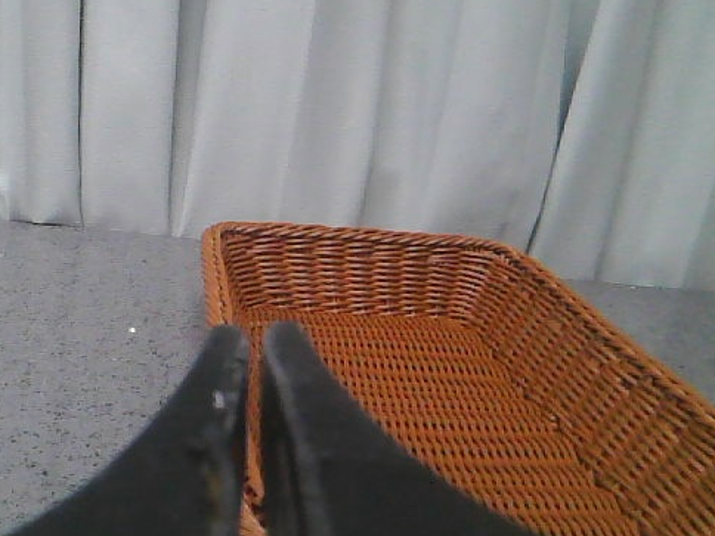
How far should the hand move laterally to line up with the brown wicker basket at pixel (445, 383), in cm?
=> right: 12.3 centimeters
How deep is the brown wicker basket at pixel (445, 383) relative to the fingertips, in the gripper's pointing direction, in cm?
=> approximately 28.5 centimeters
